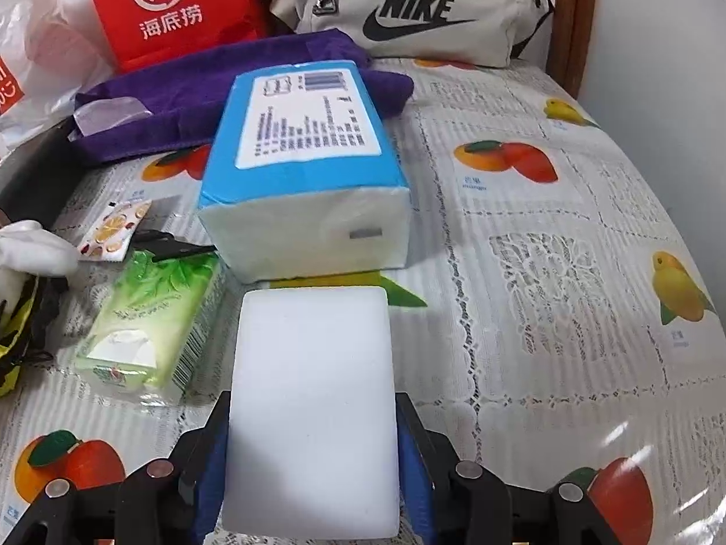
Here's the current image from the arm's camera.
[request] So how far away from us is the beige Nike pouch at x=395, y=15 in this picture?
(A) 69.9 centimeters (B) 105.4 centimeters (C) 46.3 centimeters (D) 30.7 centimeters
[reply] (D) 30.7 centimeters
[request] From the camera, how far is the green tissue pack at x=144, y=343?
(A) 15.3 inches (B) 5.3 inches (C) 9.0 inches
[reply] (B) 5.3 inches
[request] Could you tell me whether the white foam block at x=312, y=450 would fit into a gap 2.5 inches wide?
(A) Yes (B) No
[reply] (A) Yes
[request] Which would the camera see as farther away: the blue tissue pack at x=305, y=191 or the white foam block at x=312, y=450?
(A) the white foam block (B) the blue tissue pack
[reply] (B) the blue tissue pack
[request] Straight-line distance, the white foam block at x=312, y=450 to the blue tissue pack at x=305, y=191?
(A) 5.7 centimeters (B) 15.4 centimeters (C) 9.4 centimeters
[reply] (C) 9.4 centimeters
